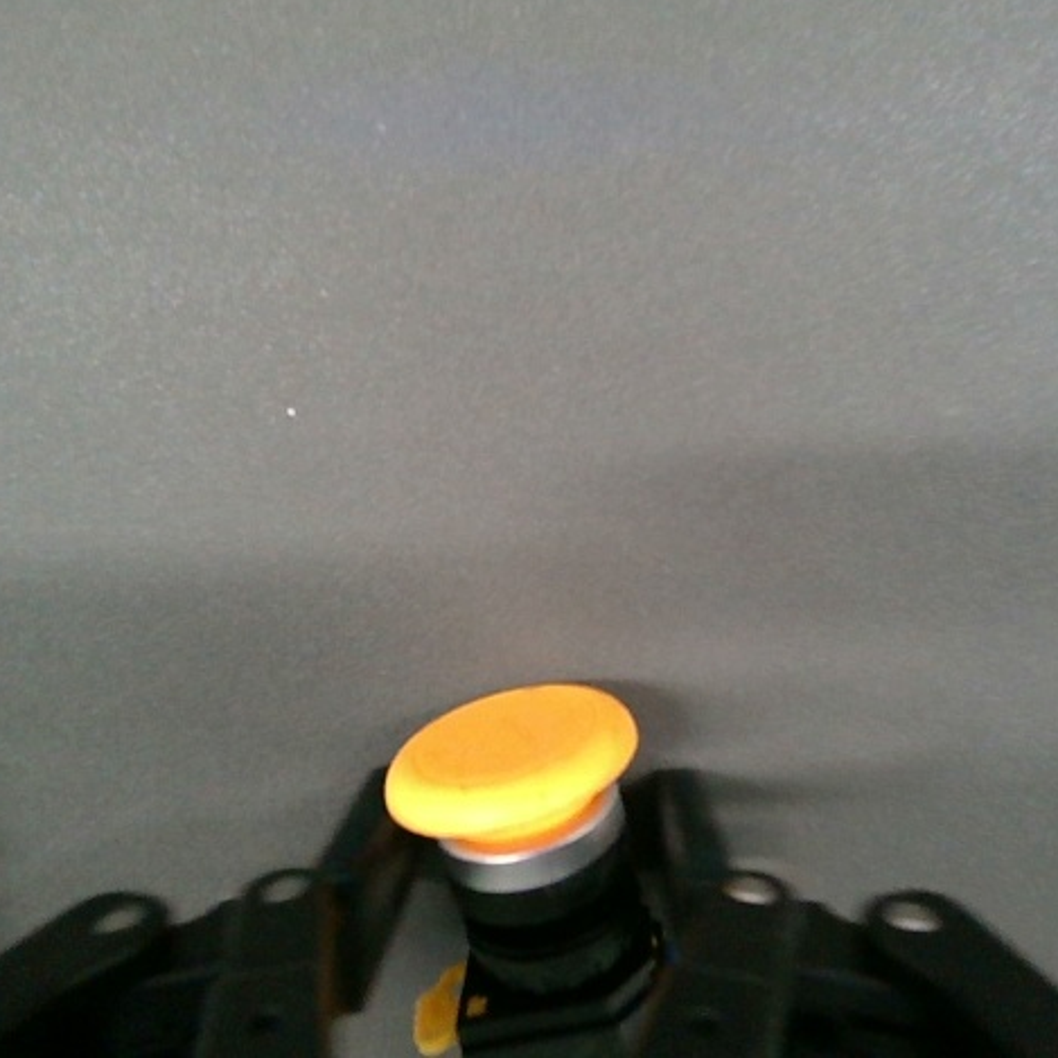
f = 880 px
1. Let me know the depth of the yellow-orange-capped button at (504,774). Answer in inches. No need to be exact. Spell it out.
Five inches
